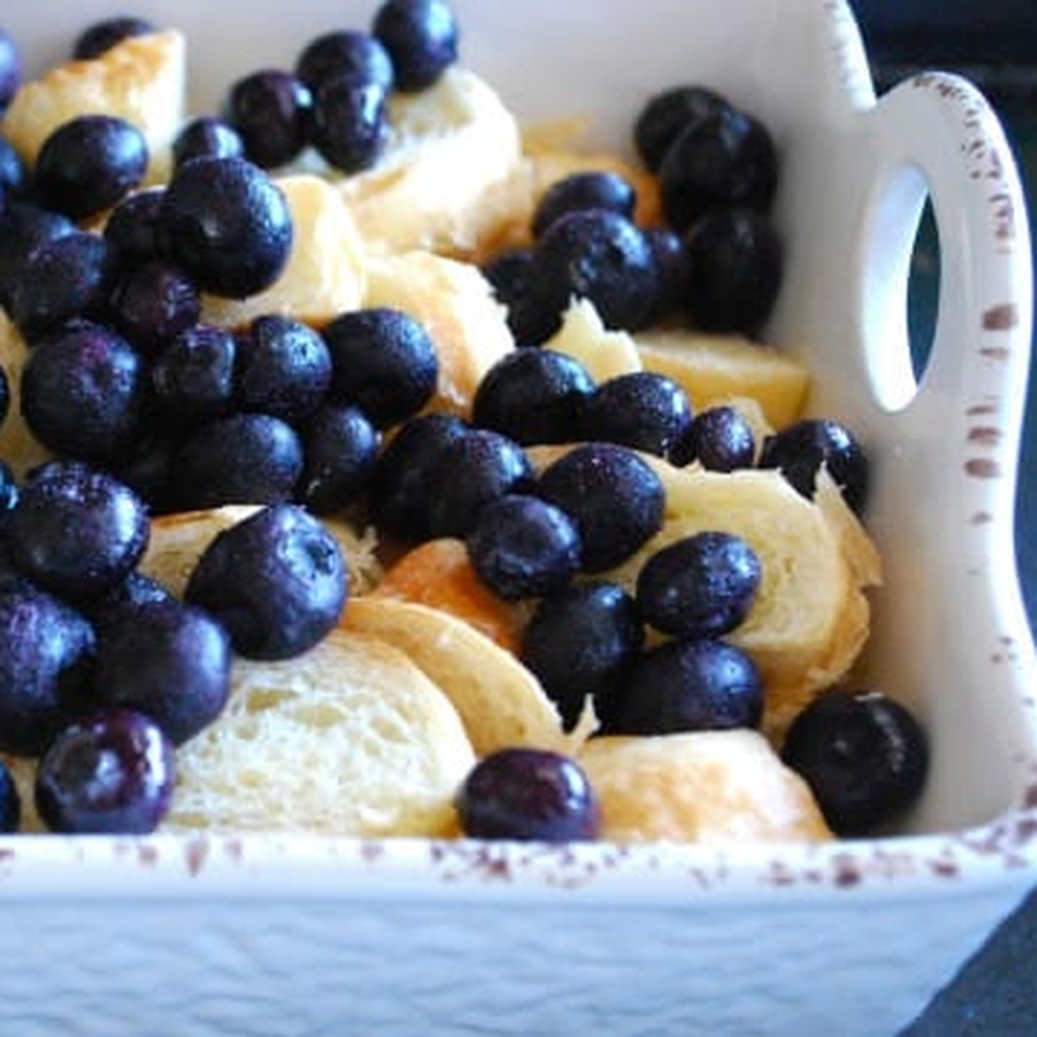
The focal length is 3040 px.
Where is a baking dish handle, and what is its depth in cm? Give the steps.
Position in the image: (969, 246)
Opposite edges: (931, 73), (1009, 457)
Size in the image = sqrt((1009 - 931)**2 + (457 - 73)**2) = 392 px
True size ~ 4.2 cm
Depth = focal length * true size / size in the image = 3040 * 4.2 / 392 = 32.6 cm
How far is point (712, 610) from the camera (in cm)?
31.1
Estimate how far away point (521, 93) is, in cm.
40.4
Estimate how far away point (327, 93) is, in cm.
38.1
